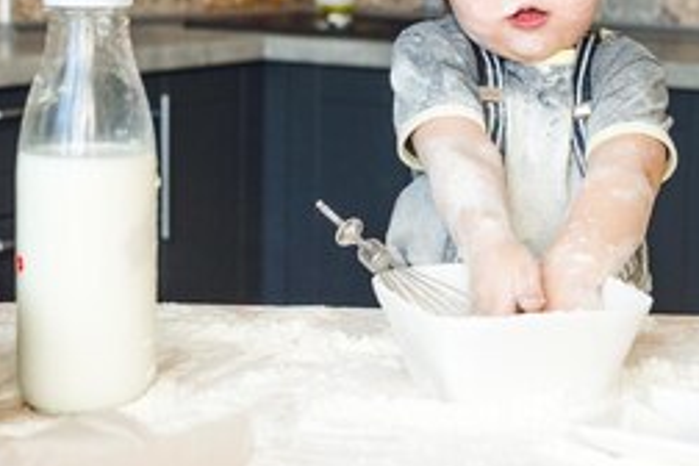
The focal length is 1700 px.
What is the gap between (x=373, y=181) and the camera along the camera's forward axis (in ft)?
9.58

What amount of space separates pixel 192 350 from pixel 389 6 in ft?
8.24

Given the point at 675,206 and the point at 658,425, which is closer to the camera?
the point at 658,425

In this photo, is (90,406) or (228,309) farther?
(228,309)

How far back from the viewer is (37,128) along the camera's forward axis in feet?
3.32

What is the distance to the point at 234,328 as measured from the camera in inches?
49.1

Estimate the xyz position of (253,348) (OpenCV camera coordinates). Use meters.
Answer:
(-0.06, 0.08, 1.19)

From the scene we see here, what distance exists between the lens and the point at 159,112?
2.74 metres

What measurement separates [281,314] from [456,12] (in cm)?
30

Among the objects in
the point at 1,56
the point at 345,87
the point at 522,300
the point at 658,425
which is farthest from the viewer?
the point at 345,87

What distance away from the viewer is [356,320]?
1286 mm

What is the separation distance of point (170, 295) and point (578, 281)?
1.79 m

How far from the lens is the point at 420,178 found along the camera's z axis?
161cm

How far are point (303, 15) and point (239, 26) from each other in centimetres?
39

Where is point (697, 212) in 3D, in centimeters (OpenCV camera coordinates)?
(53, -3, 255)

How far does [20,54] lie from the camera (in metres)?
2.52

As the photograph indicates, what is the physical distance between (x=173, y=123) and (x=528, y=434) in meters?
1.87

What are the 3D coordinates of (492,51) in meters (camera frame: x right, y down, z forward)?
(0.13, -0.16, 1.49)

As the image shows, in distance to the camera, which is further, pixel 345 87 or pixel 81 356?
pixel 345 87

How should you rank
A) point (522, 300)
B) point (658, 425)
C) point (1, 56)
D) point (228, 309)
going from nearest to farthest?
point (658, 425) < point (522, 300) < point (228, 309) < point (1, 56)

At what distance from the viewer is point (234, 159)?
2.95 metres

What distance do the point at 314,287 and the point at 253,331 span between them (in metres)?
1.81

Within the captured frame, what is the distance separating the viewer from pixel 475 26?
1375mm
